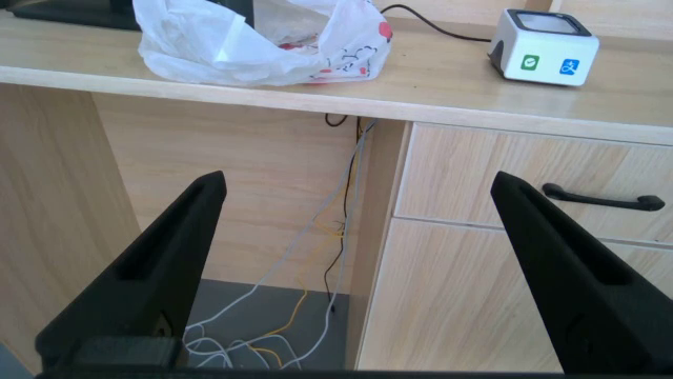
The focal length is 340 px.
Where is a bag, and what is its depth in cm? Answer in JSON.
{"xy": [263, 42], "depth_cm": 25.6}
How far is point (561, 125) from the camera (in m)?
0.331
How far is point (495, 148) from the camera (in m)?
0.354
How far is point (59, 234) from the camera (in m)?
0.830
